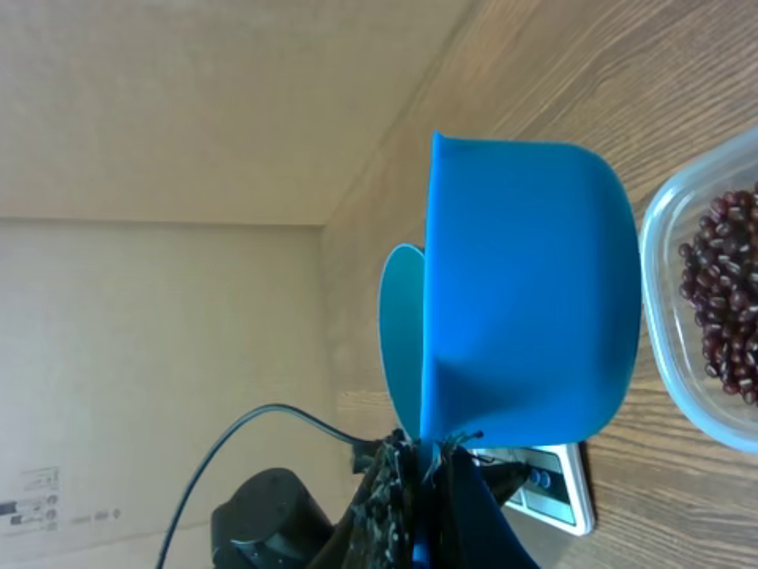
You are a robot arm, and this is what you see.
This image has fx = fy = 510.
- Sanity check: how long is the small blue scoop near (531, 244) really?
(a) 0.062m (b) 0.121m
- (a) 0.062m
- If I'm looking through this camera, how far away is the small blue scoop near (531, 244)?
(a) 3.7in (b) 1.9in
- (a) 3.7in
